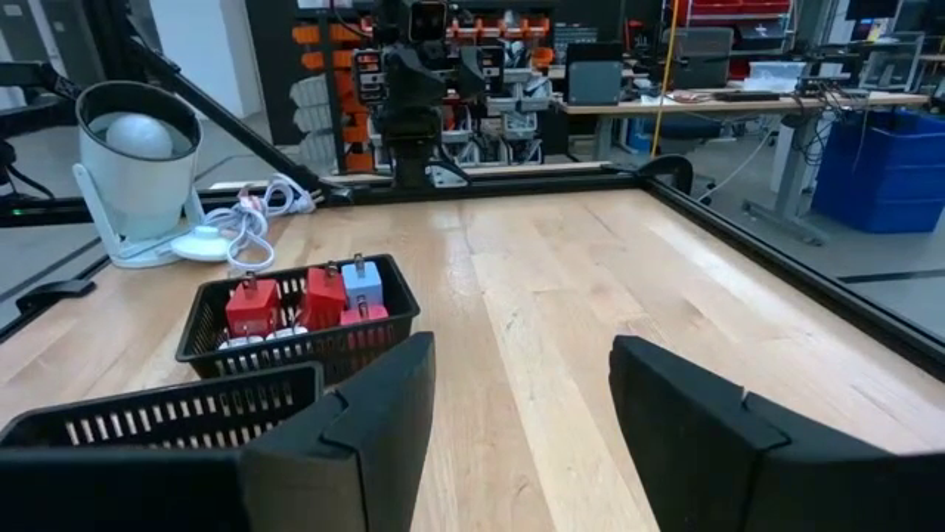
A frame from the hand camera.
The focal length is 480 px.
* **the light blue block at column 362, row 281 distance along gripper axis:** 242 millimeters.
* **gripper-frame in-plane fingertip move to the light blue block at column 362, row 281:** 98 millimeters left, 83 millimeters down.
